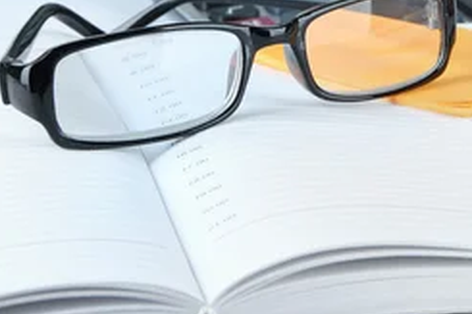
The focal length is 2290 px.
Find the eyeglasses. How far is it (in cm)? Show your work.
Pixel: (222, 58)
Opposite edges: (2, 93), (453, 27)
Size in the image = sqrt((453 - 2)**2 + (93 - 27)**2) = 456 px
Actual size ~ 11.9 cm
Distance = focal length * actual size / size in the image = 2290 * 11.9 / 456 = 59.8 cm
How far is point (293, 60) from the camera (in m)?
0.593
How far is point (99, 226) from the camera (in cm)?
52.6
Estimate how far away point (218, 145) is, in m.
0.561
